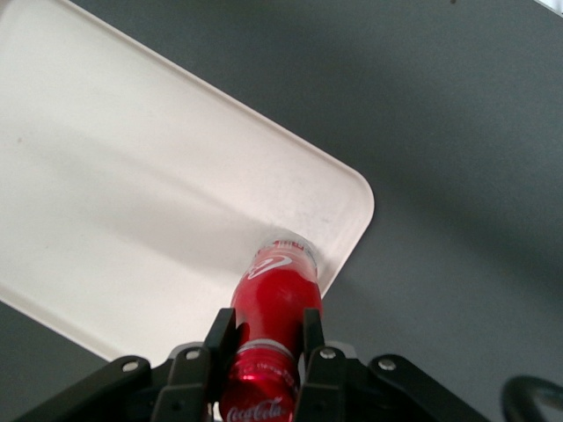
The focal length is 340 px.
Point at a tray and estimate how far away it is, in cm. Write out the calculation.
Position in the image: (145, 184)
Endpoints: (56, 330), (203, 80)
Span in pixels = √((203 - 56)² + (330 - 80)²) = 290 px
Physical span ≈ 27.2 cm
Distance from the camera = focal length × physical span / span in pixels = 340 × 27.2 / 290 = 31.9 cm
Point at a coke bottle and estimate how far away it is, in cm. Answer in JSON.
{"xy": [278, 286], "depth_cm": 17.2}
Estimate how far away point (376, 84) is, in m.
0.295
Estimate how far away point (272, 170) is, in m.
0.302
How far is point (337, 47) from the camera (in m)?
0.292
